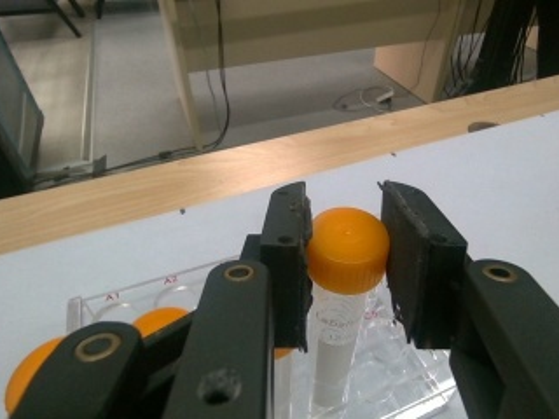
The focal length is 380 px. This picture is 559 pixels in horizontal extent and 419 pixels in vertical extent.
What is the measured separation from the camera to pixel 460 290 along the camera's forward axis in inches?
2.89

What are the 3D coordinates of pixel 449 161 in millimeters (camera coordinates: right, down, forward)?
(160, -45, 345)

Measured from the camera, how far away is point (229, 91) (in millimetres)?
2029

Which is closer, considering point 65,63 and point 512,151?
point 512,151

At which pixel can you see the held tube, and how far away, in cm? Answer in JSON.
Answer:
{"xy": [338, 295], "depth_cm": 9.4}

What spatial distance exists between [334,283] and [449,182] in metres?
0.27

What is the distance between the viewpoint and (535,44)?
128.9 cm

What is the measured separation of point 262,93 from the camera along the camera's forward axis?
2.01 metres

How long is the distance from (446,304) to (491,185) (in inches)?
11.21

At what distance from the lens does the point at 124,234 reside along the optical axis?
0.957 ft

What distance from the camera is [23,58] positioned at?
2.51m

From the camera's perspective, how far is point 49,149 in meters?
1.68

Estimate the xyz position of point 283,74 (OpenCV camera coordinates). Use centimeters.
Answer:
(2.9, -78.4, 219.7)

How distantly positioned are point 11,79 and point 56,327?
1598 millimetres

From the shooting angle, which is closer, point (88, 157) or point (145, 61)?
point (88, 157)

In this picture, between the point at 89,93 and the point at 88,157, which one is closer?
the point at 88,157

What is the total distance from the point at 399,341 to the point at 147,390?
179 mm

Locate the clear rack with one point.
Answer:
(390, 374)

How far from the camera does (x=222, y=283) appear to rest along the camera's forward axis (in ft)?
0.23
